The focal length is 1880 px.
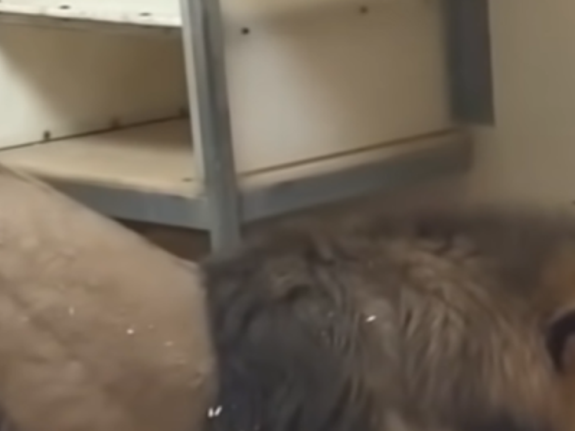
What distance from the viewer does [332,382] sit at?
2137 mm

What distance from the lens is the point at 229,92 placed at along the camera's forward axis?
9.94ft

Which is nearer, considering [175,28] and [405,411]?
[405,411]

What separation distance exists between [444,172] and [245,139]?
1.70 ft

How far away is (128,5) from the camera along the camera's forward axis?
3199mm

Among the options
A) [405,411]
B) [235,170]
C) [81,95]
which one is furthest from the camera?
[81,95]

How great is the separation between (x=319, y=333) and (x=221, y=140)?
865mm

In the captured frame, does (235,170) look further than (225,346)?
Yes

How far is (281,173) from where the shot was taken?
3100 mm

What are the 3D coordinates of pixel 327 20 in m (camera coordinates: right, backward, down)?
(0.07, -3.23, -0.33)

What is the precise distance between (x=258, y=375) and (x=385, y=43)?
1.31 metres

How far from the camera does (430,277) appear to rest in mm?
2210

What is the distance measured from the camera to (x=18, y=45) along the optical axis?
3.49 m

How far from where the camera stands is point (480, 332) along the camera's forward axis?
85.0 inches

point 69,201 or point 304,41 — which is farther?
point 304,41

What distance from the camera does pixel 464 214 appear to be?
7.53 feet

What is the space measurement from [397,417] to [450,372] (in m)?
0.08

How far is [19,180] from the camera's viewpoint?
87.6 inches

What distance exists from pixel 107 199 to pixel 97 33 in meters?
0.53

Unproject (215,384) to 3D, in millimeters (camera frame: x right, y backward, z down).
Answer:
(-83, -2157, 194)

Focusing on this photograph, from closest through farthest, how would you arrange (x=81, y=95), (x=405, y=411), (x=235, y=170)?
(x=405, y=411) < (x=235, y=170) < (x=81, y=95)

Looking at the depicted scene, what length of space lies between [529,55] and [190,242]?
716 mm

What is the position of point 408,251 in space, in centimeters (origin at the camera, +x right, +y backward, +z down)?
(15, -225, 4)
